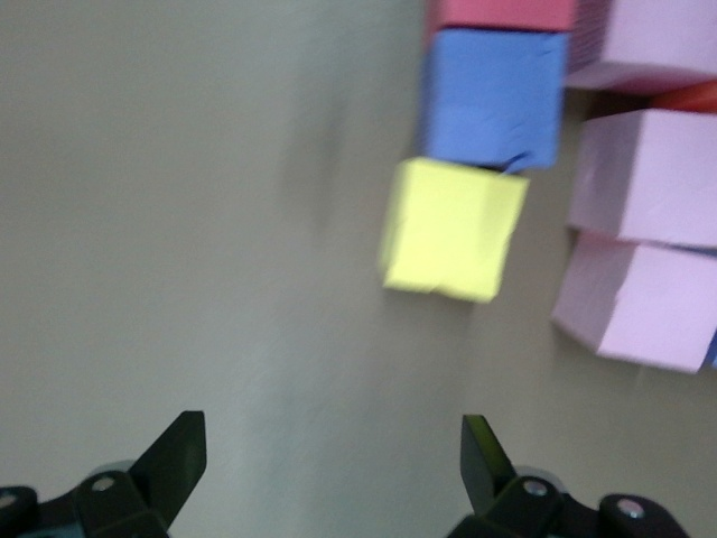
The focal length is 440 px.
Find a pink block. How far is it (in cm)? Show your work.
Location: (639, 303)
Endpoints: (627, 359), (648, 246)
Size in pixels = sqrt((648 - 627)**2 + (359 - 246)**2) = 115 px
Physical size ~ 6.2 cm
Depth = focal length * physical size / size in pixels = 440 * 6.2 / 115 = 23.7 cm
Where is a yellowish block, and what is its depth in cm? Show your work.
Location: (454, 213)
Endpoints: (440, 292), (464, 165)
Size in pixels = sqrt((464 - 440)**2 + (292 - 165)**2) = 129 px
Physical size ~ 6.2 cm
Depth = focal length * physical size / size in pixels = 440 * 6.2 / 129 = 21.1 cm
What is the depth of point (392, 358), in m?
0.29
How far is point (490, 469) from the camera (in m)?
0.12
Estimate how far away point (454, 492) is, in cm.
32.1
